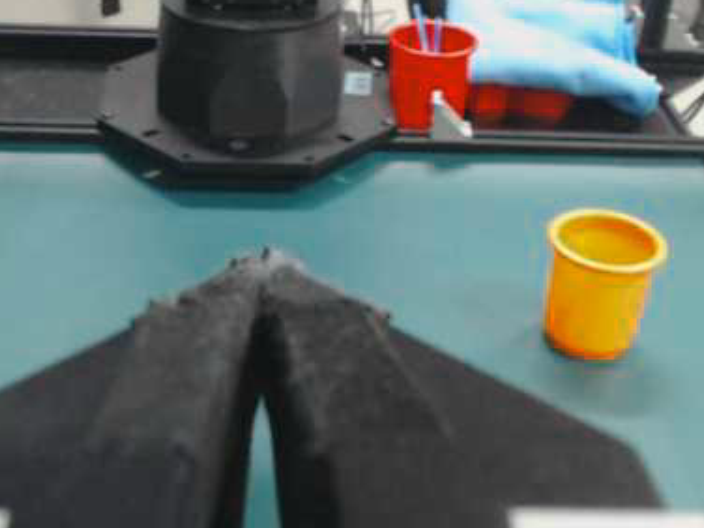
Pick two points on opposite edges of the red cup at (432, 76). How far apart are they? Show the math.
True size ≈ 5.4 cm
Edge pixels: (390, 76), (469, 76)
Size in pixels = 469 - 390 = 79 px
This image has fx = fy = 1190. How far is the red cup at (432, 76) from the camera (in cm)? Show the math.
Distance from the camera = focal length · true size / size in pixels = 1190 · 5.4 / 79 = 81.3 cm
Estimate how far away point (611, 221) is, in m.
0.63
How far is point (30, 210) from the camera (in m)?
0.74
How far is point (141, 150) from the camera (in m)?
0.77
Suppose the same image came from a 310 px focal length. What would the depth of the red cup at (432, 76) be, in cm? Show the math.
Distance from the camera = focal length · true size / size in pixels = 310 · 5.4 / 79 = 21.2 cm
